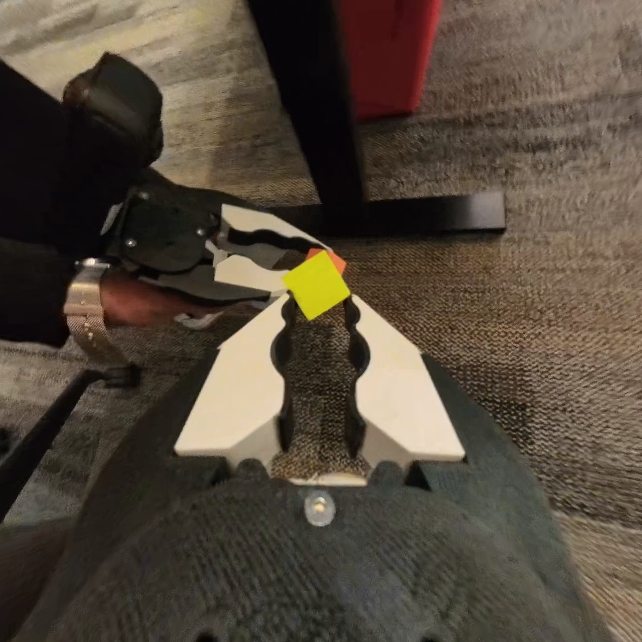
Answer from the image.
real distance the spot at pixel 66,220 to the spot at pixel 268,144: 710mm
the spot at pixel 482,132 depth from viewpoint: 564mm
the spot at pixel 532,222 camera depth: 490mm
Euclidean distance the spot at pixel 18,516 to the spot at pixel 482,132: 1311mm
the spot at pixel 268,144 farther than the spot at pixel 639,507 by: 362mm
farther from camera (the spot at pixel 439,32 vs the spot at pixel 66,220): the spot at pixel 439,32
